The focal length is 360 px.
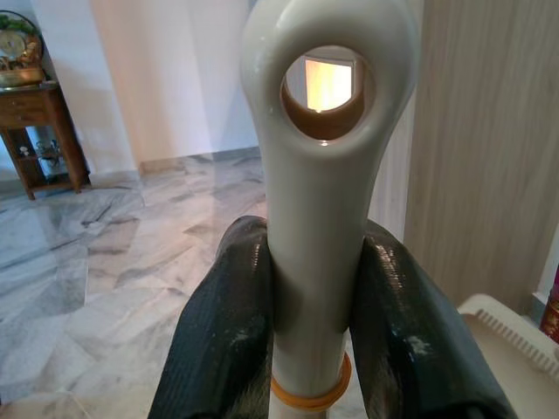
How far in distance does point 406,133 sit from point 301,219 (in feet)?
2.526

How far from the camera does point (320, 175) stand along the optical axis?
6.2 centimetres

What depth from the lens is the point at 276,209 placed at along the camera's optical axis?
0.072 m

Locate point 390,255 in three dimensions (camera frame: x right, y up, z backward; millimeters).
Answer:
(23, -10, -75)

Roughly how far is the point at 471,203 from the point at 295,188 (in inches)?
34.91

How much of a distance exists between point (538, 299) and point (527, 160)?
41.7 centimetres

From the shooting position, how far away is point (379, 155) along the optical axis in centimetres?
6.7

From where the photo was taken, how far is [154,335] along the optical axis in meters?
1.085

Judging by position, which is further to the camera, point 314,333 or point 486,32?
point 486,32

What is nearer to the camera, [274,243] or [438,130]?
[274,243]

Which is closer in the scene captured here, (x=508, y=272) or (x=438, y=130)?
(x=438, y=130)

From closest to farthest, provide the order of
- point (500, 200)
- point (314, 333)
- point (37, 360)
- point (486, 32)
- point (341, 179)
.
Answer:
point (341, 179)
point (314, 333)
point (486, 32)
point (500, 200)
point (37, 360)

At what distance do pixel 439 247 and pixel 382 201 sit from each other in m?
0.184

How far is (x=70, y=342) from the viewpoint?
109.7 cm

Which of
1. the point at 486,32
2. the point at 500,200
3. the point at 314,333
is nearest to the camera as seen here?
the point at 314,333

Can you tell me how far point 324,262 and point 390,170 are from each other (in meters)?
0.844

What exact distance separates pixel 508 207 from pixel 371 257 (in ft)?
3.082

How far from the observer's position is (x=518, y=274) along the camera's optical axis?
0.953 metres

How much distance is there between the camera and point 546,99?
30.33 inches

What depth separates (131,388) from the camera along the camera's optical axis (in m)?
0.919

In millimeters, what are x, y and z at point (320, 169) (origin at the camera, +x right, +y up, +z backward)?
(6, 7, -61)

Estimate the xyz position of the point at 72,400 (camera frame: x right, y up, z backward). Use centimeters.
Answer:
(-53.6, -49.2, -90.5)

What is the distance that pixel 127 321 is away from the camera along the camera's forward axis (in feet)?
3.785
